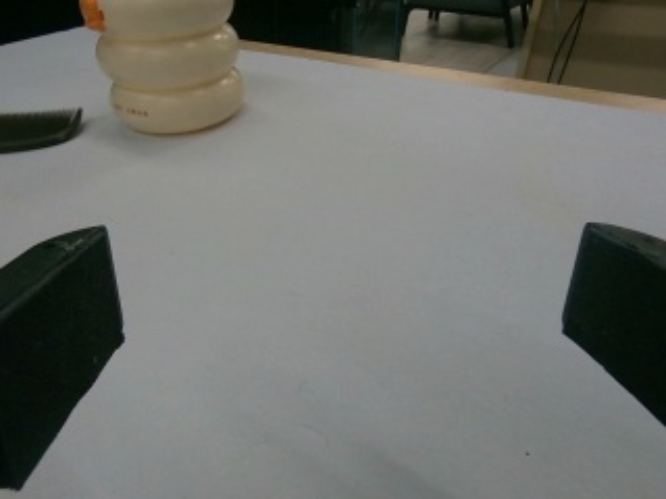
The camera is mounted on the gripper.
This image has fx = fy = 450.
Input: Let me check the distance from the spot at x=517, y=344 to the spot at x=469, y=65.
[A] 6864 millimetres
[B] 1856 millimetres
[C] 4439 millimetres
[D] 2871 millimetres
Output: [D] 2871 millimetres
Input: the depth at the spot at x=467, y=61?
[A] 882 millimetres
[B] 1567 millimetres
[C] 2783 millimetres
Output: [C] 2783 millimetres
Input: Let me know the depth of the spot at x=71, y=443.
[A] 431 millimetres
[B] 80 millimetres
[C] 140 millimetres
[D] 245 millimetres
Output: [C] 140 millimetres
